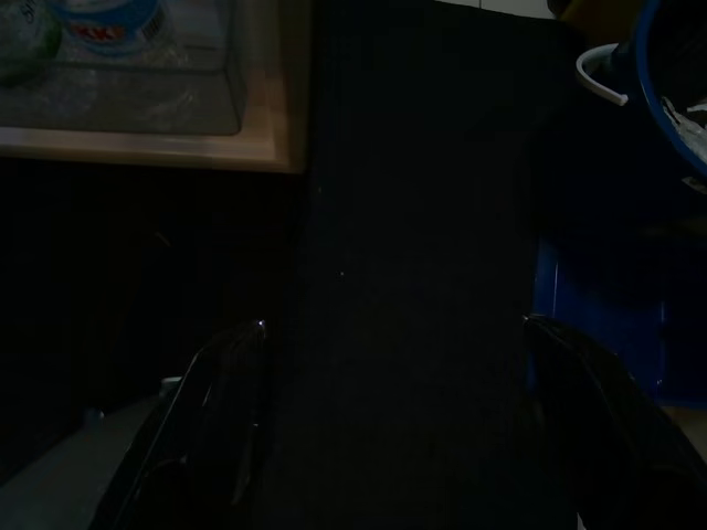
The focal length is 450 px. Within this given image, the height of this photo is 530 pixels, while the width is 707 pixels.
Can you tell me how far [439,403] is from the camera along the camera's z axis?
0.477 meters

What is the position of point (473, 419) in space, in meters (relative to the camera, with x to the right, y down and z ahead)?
(0.127, 0.176, 0.481)

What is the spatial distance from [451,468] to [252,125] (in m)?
0.404

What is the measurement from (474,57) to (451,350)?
1.156 feet

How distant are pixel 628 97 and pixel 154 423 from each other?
0.447 metres

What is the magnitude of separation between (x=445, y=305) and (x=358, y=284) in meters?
0.101

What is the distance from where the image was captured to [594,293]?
0.507 m

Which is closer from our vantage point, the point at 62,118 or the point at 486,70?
the point at 62,118

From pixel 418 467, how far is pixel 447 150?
354 mm

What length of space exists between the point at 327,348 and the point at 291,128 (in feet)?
0.740

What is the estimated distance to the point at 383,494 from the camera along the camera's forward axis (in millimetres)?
456

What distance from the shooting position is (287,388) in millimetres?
456

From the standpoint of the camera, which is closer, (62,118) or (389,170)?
(62,118)

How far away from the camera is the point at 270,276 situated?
1.535 feet

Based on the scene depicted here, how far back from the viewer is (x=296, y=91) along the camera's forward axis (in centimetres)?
35.4

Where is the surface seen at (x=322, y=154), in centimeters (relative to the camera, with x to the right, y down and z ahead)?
(-3.9, -11.7, 49.4)

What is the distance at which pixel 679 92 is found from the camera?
1.455ft

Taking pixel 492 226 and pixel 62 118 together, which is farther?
pixel 492 226

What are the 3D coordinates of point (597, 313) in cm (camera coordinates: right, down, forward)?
(27.7, 6.3, 50.6)

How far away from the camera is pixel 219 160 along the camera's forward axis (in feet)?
1.430

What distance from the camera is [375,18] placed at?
52.7 cm
